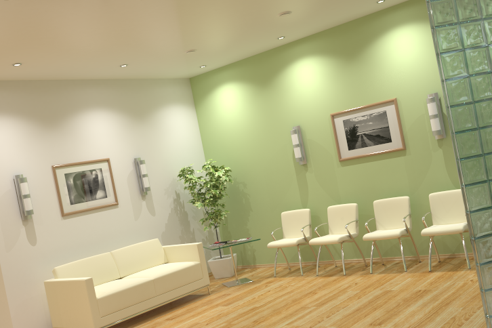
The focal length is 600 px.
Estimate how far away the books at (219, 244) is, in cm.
890.2
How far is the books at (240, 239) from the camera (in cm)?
885.5
